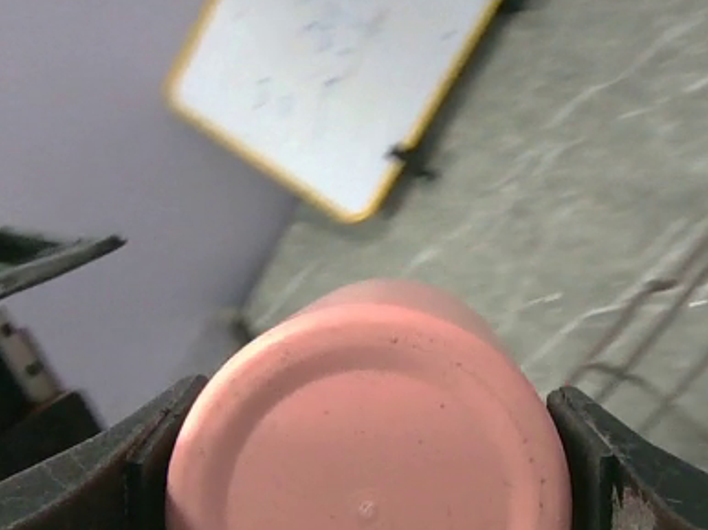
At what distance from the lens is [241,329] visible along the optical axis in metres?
0.753

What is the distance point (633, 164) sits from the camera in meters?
0.452

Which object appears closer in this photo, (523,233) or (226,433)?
(226,433)

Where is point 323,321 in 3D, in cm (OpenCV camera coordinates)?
(-0.4, 0.9, 10.7)

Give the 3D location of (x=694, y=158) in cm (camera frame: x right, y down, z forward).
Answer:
(20.5, -6.4, 42.2)

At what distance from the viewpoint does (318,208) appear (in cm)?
70.1

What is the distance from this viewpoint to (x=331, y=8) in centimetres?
59.7

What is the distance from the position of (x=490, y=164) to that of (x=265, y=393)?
467mm

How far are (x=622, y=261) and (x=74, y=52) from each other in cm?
45.5

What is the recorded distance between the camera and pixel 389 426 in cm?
10.4

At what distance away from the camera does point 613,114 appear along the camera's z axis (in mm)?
475

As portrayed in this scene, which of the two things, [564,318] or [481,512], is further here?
[564,318]

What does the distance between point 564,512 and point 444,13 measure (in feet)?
1.716

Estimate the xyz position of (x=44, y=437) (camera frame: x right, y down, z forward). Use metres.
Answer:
(-0.131, 0.074, 0.314)

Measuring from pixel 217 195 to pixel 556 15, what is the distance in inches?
14.13

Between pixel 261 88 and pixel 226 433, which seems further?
pixel 261 88

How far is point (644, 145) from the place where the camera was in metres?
0.450

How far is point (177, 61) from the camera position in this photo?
0.643 meters

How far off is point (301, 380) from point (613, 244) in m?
0.385

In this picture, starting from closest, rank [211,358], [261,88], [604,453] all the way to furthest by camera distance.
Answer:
[604,453], [261,88], [211,358]

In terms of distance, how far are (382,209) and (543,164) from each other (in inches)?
6.51

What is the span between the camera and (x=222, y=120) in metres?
0.632

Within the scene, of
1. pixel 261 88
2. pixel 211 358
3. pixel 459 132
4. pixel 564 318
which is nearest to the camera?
pixel 564 318
